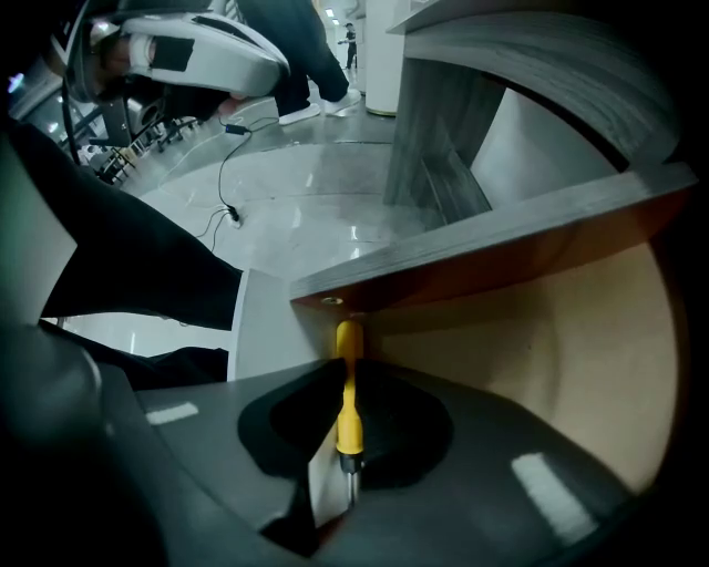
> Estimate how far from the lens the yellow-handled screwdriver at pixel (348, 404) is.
4.1 inches.
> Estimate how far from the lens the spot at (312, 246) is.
29.3 inches.
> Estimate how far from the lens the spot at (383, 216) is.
30.0 inches.
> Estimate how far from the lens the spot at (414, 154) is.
20.7 inches.
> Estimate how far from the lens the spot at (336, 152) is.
24.1 inches.
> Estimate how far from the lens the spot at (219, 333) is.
26.7 inches.
